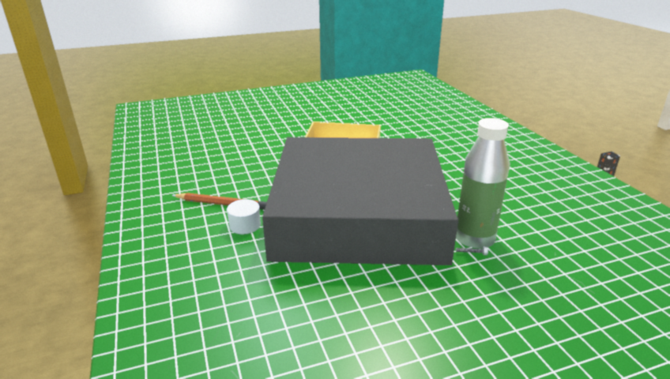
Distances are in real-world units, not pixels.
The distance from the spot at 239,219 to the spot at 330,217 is 13.1 cm.
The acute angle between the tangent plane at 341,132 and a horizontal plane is 90°.
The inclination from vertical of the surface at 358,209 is 90°.
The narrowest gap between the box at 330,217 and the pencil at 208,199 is 1.5 cm.
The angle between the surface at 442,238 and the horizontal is 90°.
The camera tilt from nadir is 60°.
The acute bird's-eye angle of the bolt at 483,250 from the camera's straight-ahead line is 85°.
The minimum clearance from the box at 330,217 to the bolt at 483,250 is 0.8 cm.
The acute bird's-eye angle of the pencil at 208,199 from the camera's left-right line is 13°.
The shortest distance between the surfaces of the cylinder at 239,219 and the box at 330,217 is 1.9 cm.
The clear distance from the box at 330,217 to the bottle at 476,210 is 1.3 cm.
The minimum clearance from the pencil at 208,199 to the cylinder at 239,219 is 1.7 cm.
